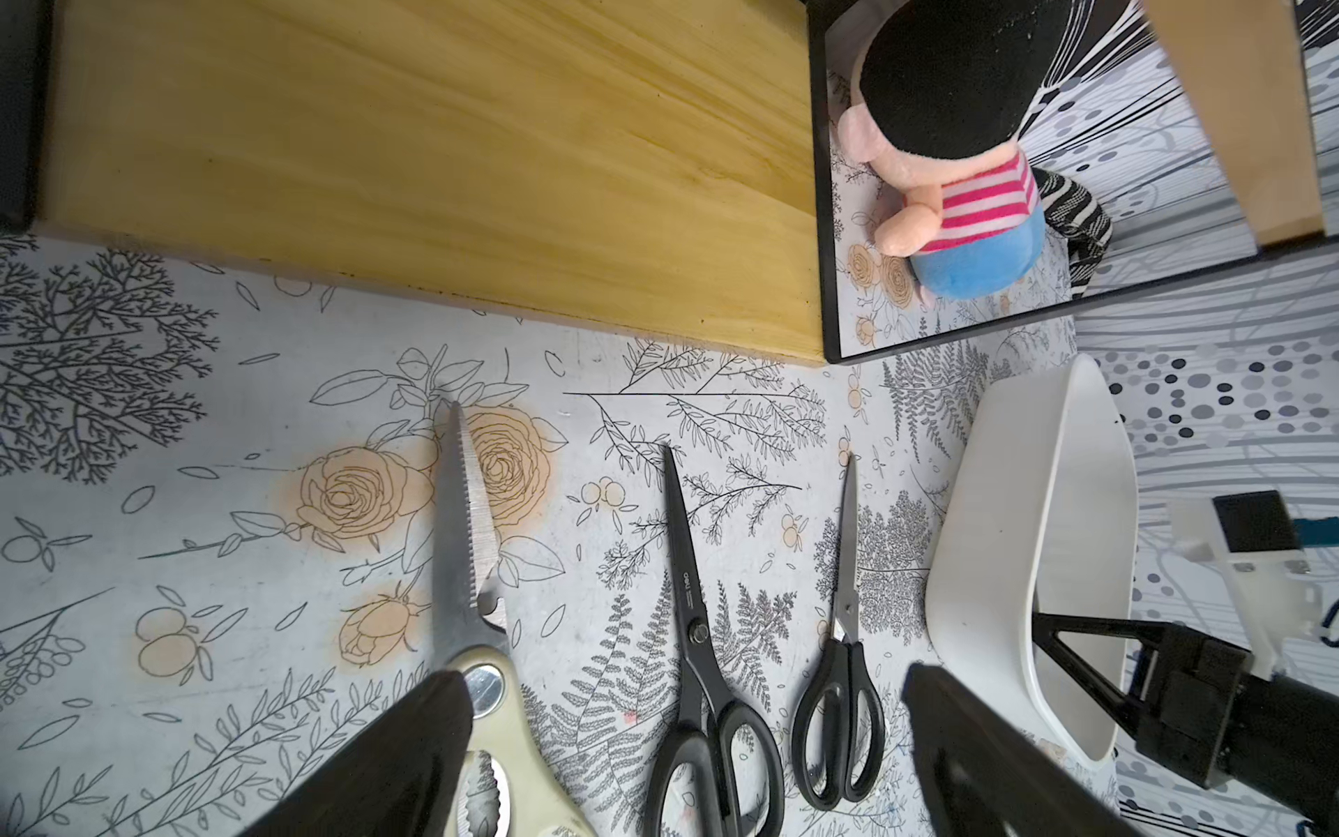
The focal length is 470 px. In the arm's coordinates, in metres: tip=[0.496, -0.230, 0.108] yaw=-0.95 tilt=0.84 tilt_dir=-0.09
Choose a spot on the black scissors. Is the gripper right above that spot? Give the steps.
Black scissors: pixel (699, 739)
Spot straight below the gripper: (525, 601)
Gap right in the picture ~ 0.071 m
Gap up in the picture ~ -0.059 m
Picture right, in the arm's axes = (cos(yaw), sin(yaw)) = (cos(-0.95), sin(-0.95)) = (0.582, -0.813)
Picture up, in the arm's axes = (-sin(yaw), cos(yaw)) = (0.813, 0.582)
Move = gap right * picture right + gap up * picture up = 0.071 * (0.582, -0.813) + (-0.059) * (0.813, 0.582) = (-0.007, -0.092) m
Goal = tip + move = (0.496, -0.230) + (-0.007, -0.092) = (0.489, -0.322) m
Length of the move = sqrt((-0.007)**2 + (-0.092)**2) = 0.092 m
Lined up (within 0.02 m)? 0.092 >= 0.02, so no
